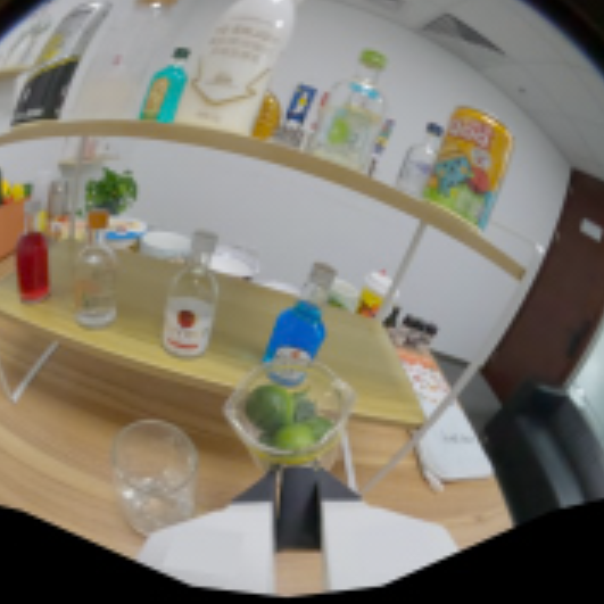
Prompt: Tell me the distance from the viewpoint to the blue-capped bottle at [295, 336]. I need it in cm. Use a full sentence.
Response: The distance between the lens and the blue-capped bottle at [295, 336] is 21.8 centimetres.

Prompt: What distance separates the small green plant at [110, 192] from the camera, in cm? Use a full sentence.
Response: Seen from the camera, the small green plant at [110, 192] lies at a depth of 112.3 centimetres.

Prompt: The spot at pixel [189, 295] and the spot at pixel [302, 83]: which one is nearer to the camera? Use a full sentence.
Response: Of the spot at pixel [189, 295] and the spot at pixel [302, 83], nearest the camera position is the spot at pixel [189, 295].

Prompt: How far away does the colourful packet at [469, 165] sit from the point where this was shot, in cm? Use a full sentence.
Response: From where the picture was taken, the colourful packet at [469, 165] is about 16.5 centimetres away.

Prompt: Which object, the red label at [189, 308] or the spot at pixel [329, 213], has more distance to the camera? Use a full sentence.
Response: Between the red label at [189, 308] and the spot at pixel [329, 213], the object deeper in the scene is the spot at pixel [329, 213].

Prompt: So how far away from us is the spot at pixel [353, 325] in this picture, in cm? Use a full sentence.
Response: Looking through the camera, the spot at pixel [353, 325] is about 38.3 centimetres away.

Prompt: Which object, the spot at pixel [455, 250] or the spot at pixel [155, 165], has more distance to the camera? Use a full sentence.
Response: From the camera's viewpoint, the farther of the spot at pixel [455, 250] and the spot at pixel [155, 165] is the spot at pixel [455, 250].

